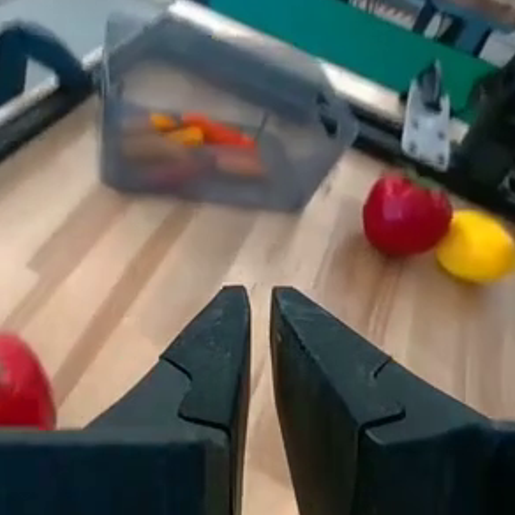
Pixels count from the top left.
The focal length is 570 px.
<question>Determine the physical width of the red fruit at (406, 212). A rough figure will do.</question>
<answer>7 centimetres</answer>
